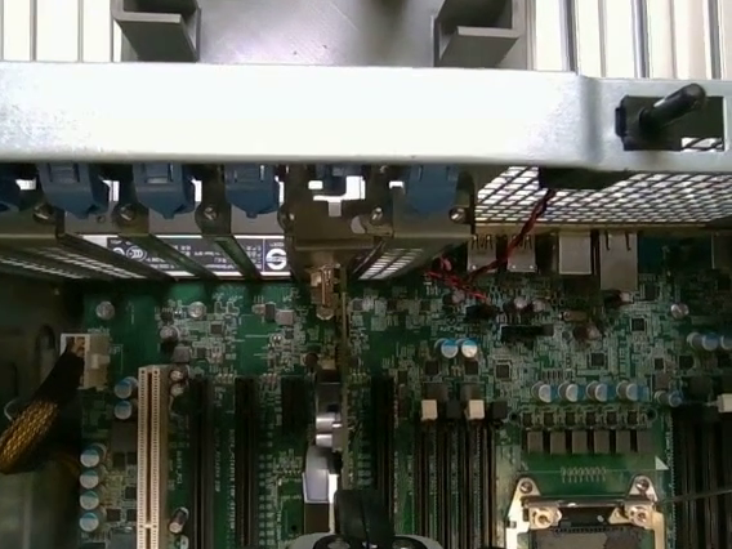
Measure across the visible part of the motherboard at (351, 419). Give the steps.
Real span ≈ 28.6 cm
Opposite edges: (82, 416), (702, 425)
Span in the image = √((702 - 82)² + (425 - 416)²) = 620 px
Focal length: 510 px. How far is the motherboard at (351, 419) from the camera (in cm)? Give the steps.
Depth = focal length × real span / span in the image = 510 × 28.6 / 620 = 23.5 cm
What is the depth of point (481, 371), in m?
0.24
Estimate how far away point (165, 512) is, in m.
0.22
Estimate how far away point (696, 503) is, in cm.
23.6
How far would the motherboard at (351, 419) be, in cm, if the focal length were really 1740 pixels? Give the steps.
Depth = focal length × real span / span in the image = 1740 × 28.6 / 620 = 80.3 cm
